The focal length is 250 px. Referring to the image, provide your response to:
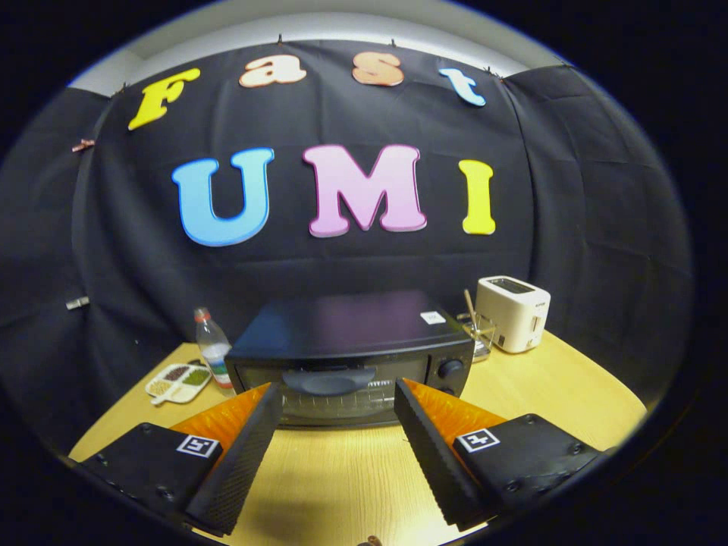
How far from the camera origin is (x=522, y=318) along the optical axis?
475 mm

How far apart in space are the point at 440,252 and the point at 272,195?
1.826 ft

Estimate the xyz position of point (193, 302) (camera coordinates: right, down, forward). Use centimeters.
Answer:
(-52.5, 10.0, 63.6)

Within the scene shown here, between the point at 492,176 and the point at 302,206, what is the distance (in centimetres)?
70.6

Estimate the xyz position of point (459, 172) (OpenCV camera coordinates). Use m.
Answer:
(0.337, -0.398, 0.752)

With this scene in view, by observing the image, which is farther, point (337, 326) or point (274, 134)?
point (274, 134)

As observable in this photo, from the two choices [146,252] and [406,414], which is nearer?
[406,414]

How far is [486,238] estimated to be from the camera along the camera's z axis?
818 millimetres

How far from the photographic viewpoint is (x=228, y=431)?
72 mm

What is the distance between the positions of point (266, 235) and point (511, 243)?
880 mm

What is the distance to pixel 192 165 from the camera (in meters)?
0.56

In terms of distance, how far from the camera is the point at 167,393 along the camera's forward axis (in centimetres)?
34.3

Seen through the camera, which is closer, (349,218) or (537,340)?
(537,340)

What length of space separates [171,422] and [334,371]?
14.83 inches

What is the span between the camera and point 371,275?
0.75 meters

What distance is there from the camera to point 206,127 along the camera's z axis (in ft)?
1.77

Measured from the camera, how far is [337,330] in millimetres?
329

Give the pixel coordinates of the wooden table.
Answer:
(551, 387)
